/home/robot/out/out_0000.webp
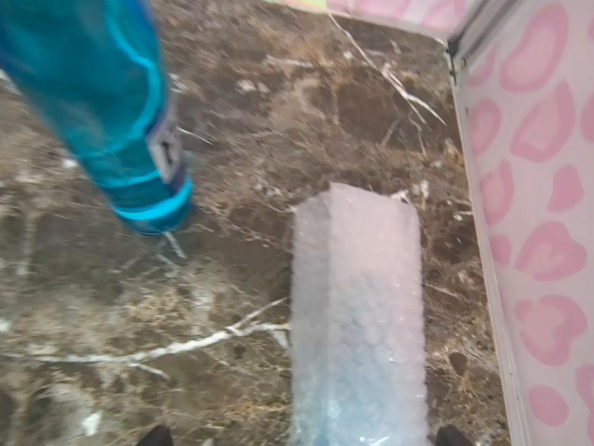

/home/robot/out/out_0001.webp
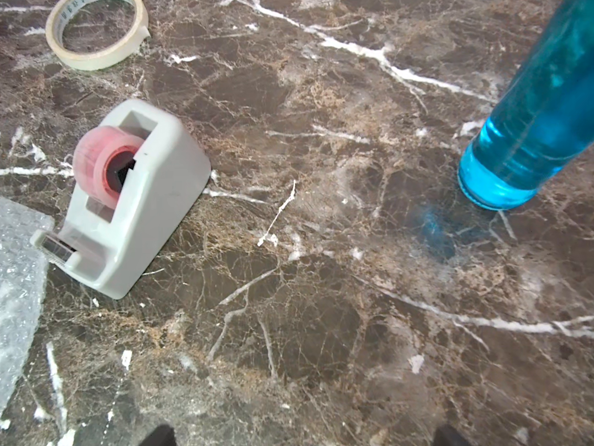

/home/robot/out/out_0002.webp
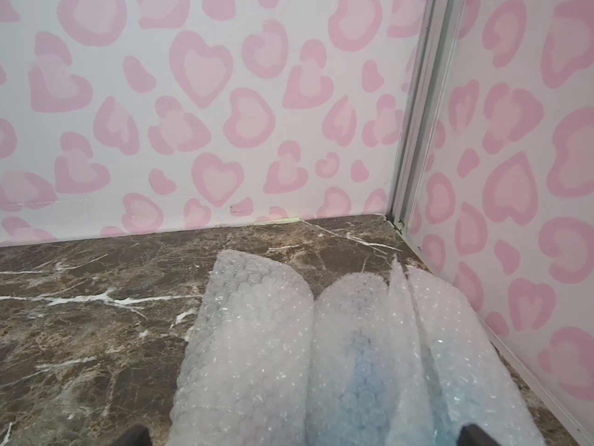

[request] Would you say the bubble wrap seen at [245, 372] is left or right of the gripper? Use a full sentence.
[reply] The bubble wrap seen at [245, 372] is positioned to the gripper's left.
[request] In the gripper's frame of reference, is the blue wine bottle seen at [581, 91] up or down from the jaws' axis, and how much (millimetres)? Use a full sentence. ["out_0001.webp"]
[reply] The gripper-frame vertical offset from the gripper line to the blue wine bottle seen at [581, 91] comes out to 90 mm up.
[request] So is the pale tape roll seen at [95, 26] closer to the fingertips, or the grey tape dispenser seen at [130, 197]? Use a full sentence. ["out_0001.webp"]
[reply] For the pale tape roll seen at [95, 26] versus the grey tape dispenser seen at [130, 197], the item nearer the tool tip is the grey tape dispenser.
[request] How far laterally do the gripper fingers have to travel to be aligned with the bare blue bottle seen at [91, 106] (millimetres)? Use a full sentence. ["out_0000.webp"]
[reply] The lateral move that lines the hand up with the bare blue bottle seen at [91, 106] is 75 mm to the left.
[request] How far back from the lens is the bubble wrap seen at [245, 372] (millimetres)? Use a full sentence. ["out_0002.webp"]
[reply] The bubble wrap seen at [245, 372] has a depth from the camera of 180 mm.
